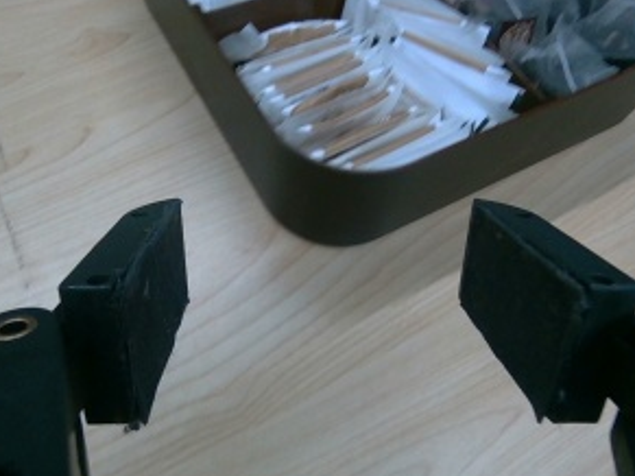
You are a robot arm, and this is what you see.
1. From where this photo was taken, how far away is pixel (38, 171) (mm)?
I'd estimate 236 mm.
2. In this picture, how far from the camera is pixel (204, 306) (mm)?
Maybe 212 mm.
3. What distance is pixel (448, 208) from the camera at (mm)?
252 mm.
